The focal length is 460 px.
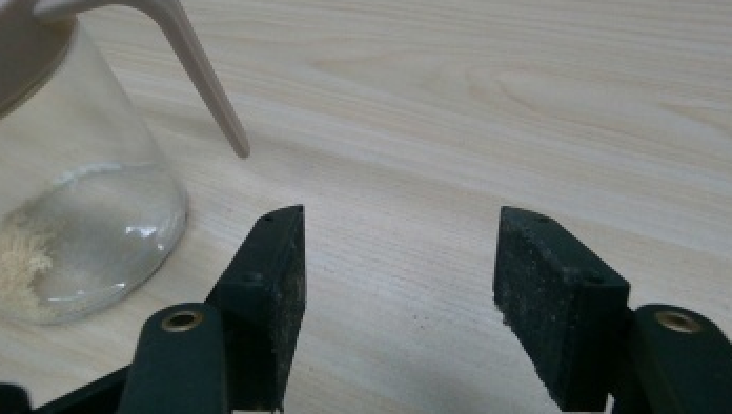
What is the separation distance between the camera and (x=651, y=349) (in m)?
0.06

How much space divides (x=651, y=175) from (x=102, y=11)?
0.32 metres

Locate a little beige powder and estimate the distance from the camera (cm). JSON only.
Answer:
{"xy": [17, 261], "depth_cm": 13.2}

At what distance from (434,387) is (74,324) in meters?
0.12

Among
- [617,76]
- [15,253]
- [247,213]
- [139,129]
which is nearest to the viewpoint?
[15,253]

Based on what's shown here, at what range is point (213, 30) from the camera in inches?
10.28

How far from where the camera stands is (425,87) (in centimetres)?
21.1

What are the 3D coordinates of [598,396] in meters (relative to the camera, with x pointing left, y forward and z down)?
(-0.037, 0.073, 0.030)

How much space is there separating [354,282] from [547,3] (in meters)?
0.19

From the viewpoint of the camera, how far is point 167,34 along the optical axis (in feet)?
0.40

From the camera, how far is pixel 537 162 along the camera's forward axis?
0.18m

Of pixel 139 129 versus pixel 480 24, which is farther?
pixel 480 24

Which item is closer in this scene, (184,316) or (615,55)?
(184,316)

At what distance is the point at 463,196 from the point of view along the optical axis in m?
0.17

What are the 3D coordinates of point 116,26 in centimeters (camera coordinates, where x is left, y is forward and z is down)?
(15.2, 27.7, -11.0)

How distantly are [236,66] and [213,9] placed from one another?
67 millimetres

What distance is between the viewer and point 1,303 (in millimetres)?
143

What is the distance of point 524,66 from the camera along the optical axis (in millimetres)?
212
